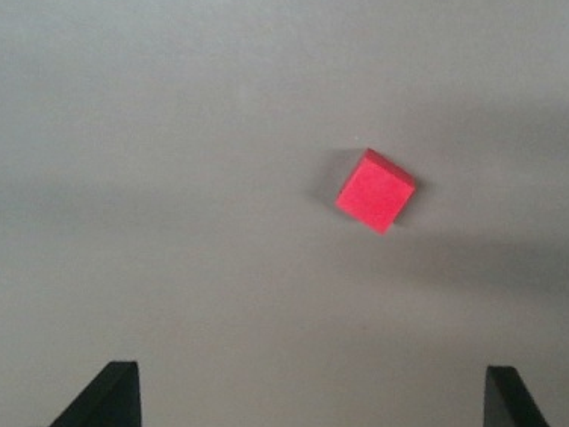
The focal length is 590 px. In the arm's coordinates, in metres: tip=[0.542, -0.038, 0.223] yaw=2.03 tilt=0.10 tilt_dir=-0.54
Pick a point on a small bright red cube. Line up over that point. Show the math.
Small bright red cube: at (377, 190)
Spot straight below the gripper: (364, 225)
Error right in the image ≈ 0.010 m
Error up in the image ≈ 0.027 m
Image right, in the arm's axes = (cos(yaw), sin(yaw)) = (cos(2.03), sin(2.03)) = (-0.443, 0.896)
Image up, in the arm's axes = (-sin(yaw), cos(yaw)) = (-0.896, -0.443)
Move = error right * image right + error up * image up = 0.010 * (-0.443, 0.896) + 0.027 * (-0.896, -0.443) = (-0.029, -0.003) m
Target = tip + move = (0.542, -0.038) + (-0.029, -0.003) = (0.513, -0.041) m
Distance to move = sqrt((-0.029)^2 + (-0.003)^2) = 0.029 m
Lined up before the move (within 0.02 m)? 0.029 >= 0.02, so no
